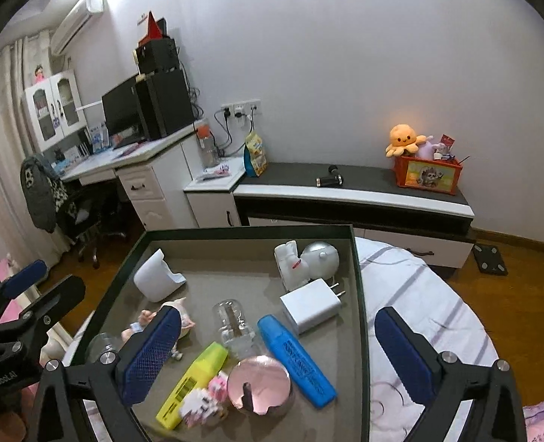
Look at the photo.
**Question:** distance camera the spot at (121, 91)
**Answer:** 45.0 inches

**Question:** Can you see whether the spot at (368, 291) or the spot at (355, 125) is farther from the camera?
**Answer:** the spot at (355, 125)

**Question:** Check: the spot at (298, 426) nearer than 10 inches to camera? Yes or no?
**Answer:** yes

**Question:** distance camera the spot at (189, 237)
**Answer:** 11.5 inches

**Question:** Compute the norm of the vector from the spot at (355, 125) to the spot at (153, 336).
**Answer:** 49.0 inches

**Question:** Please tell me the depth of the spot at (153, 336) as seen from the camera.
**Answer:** 3.0 inches

